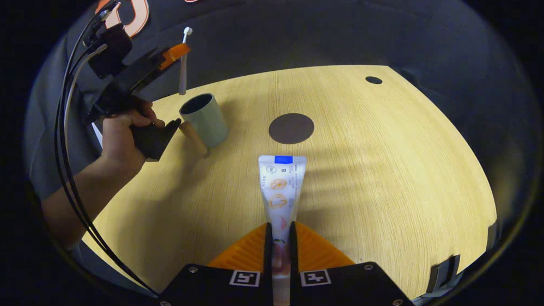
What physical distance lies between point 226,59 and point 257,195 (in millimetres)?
520

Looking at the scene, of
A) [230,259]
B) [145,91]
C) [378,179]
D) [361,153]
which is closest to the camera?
[230,259]

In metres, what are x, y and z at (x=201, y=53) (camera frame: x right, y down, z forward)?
(-0.247, -0.388, 0.473)

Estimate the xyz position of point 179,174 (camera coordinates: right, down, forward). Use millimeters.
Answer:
(-198, 53, 333)

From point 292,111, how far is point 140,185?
430 mm

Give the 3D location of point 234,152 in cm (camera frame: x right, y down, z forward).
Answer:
(-7.6, 0.0, 34.4)

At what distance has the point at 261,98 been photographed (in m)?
0.454

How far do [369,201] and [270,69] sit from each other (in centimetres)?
55.3

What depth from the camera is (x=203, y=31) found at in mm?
393

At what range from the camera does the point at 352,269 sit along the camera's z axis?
0.202 feet

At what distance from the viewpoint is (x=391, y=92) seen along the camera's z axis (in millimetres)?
383

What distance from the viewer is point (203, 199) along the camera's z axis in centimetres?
28.5

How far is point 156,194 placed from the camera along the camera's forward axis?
310 mm

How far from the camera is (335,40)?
418 millimetres

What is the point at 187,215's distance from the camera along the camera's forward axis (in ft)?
0.879

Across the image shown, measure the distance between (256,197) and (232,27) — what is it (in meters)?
0.542

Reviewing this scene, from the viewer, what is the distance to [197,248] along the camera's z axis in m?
0.226

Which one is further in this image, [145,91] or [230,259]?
[145,91]

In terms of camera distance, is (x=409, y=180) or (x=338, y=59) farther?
(x=338, y=59)

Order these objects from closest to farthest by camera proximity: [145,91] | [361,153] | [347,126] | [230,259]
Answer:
[230,259] → [361,153] → [347,126] → [145,91]

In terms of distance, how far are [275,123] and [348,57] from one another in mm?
409

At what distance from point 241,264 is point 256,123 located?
13.56 inches

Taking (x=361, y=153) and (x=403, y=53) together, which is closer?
(x=361, y=153)
